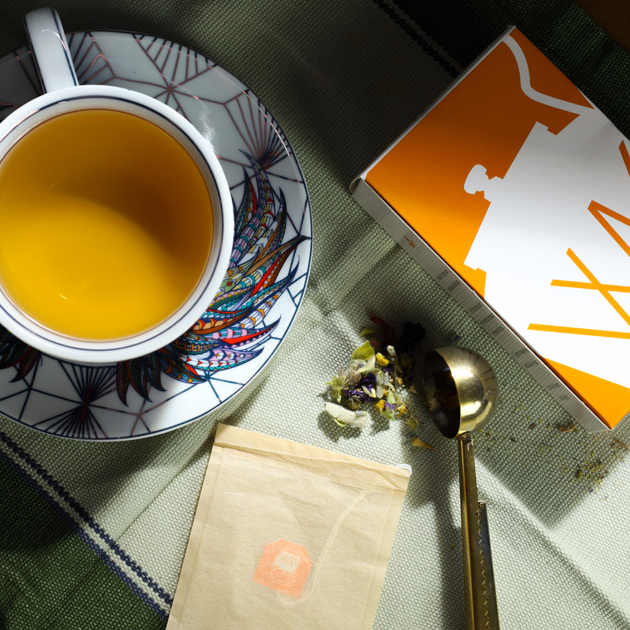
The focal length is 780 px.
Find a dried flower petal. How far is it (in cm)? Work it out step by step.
Position in the image: (346, 415)
Edges: (323, 407), (366, 422)
Apparent span = sqrt((366 - 323)^2 + (422 - 407)^2) = 46 px
Physical span ≈ 1.8 cm
Depth = focal length * physical span / apparent span = 780 * 1.8 / 46 = 30.5 cm
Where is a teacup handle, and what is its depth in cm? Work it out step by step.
Position in the image: (50, 50)
Edges: (37, 8), (61, 87)
Apparent span = sqrt((61 - 37)^2 + (87 - 8)^2) = 83 px
Physical span ≈ 2.6 cm
Depth = focal length * physical span / apparent span = 780 * 2.6 / 83 = 24.4 cm
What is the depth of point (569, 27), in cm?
30.3
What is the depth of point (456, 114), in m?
0.278
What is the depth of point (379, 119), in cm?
30.5
